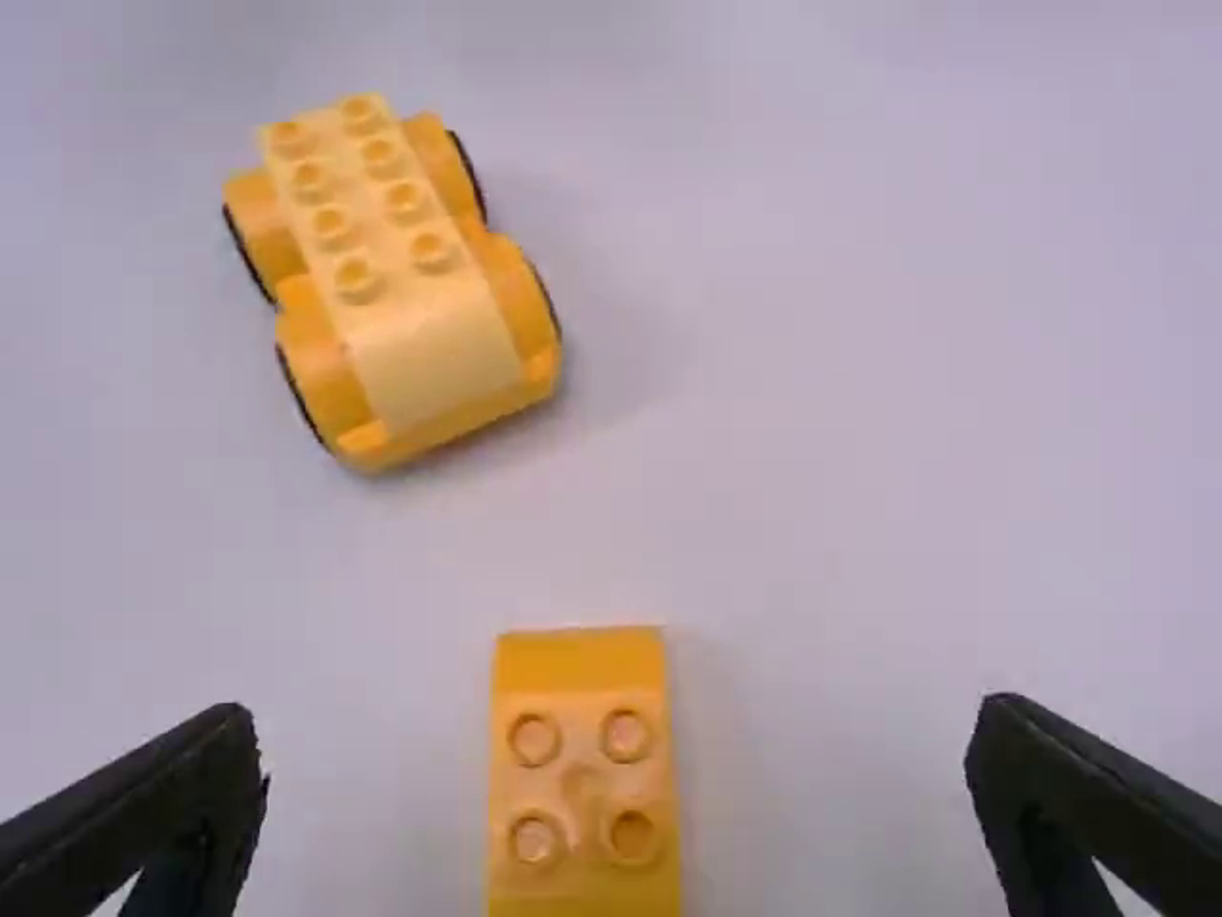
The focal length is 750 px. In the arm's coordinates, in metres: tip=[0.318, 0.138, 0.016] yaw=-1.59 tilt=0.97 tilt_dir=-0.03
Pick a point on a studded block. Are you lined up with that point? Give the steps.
Studded block: pixel (583, 774)
Going straight down, the gripper lands at: (617, 776)
Error right in the picture ≈ -0.006 m
Error up in the picture ≈ 0.000 m
Picture right, in the arm's axes = (cos(yaw), sin(yaw)) = (cos(-1.59), sin(-1.59)) = (-0.019, -1.000)
Picture up, in the arm's axes = (-sin(yaw), cos(yaw)) = (1.000, -0.019)
Move = error right × picture right + error up × picture up = -0.006 × (-0.019, -1.000) + 0.000 × (1.000, -0.019) = (0.000, 0.006) m
Goal = tip + move = (0.318, 0.138) + (0.000, 0.006) = (0.318, 0.144) m
Distance to move = √(0.000² + 0.006²) = 0.006 m
Lined up (within 0.02 m)? 0.006 < 0.02, so yes
